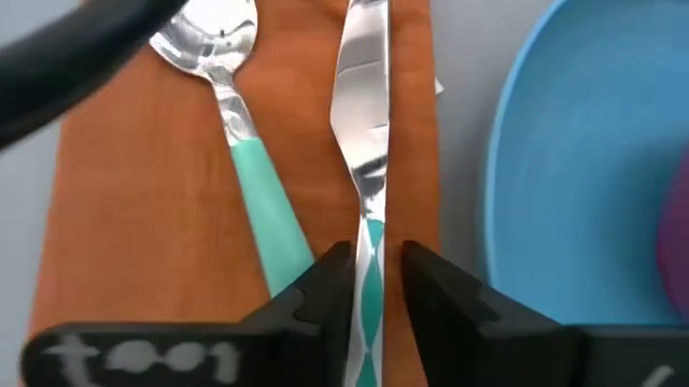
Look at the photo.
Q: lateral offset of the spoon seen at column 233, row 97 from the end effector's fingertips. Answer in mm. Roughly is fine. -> left: 48 mm
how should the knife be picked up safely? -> grip it by the patterned handle and keep the blade pointed away from people.
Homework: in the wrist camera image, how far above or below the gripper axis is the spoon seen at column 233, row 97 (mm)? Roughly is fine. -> up: 47 mm
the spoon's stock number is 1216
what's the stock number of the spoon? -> it's 1216
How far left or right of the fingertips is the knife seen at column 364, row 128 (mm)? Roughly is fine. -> left: 5 mm
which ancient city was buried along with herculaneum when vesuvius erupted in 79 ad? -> pompeii was buried in that eruption too.
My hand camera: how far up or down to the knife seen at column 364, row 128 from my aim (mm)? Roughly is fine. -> up: 38 mm
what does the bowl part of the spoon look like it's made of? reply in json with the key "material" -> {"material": "metal"}
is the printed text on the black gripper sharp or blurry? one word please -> blurry
